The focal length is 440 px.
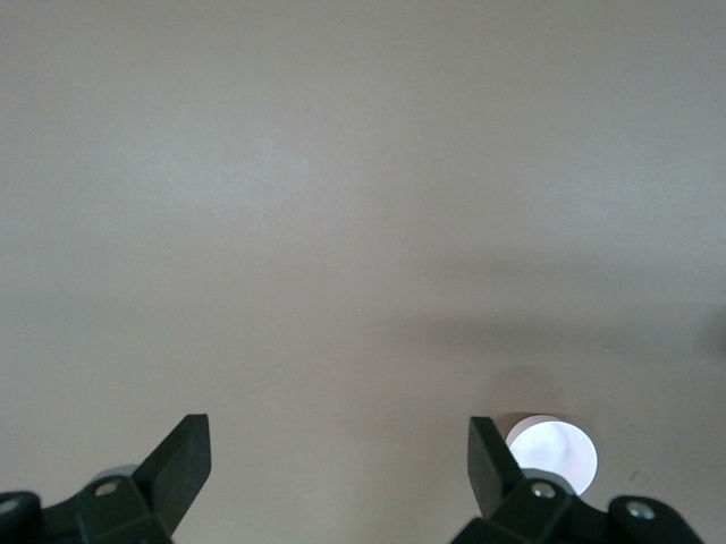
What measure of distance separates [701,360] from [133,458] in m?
0.82

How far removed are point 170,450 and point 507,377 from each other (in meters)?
0.55

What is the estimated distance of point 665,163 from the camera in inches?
22.11

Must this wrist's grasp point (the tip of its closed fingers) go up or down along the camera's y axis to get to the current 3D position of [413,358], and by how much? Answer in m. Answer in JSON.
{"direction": "down", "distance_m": 0.051}

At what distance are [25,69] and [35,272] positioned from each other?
270 millimetres

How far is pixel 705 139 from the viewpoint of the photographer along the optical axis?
55.6cm

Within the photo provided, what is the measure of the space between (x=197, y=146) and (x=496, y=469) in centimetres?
57.6

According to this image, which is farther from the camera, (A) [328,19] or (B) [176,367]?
(B) [176,367]

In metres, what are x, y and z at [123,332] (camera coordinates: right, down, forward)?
(-0.344, 0.079, 0.617)

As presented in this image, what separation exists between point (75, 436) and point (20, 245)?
0.29 metres

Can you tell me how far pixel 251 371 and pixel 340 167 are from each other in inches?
12.12

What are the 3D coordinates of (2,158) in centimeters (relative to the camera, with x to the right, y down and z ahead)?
(-49.3, -16.1, 59.2)

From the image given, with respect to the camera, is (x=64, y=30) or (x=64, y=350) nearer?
(x=64, y=30)

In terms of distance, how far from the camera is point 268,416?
626 millimetres

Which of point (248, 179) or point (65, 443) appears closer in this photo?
point (248, 179)

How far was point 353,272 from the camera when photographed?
59.4 cm

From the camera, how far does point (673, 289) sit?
58.1 cm

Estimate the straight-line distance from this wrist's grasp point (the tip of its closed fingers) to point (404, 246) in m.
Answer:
0.44

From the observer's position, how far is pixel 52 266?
1.997ft

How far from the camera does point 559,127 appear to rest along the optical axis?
56.1 centimetres

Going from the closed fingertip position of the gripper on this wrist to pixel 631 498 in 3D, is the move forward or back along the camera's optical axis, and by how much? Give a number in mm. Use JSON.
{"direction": "back", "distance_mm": 63}

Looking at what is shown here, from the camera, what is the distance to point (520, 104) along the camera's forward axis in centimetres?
55.9

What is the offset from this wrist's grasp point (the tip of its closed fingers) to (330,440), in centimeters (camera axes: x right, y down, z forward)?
(-4.1, 17.2, 46.3)

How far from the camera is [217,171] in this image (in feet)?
1.91

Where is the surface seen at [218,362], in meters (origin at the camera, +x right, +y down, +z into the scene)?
(-0.209, 0.120, 0.618)
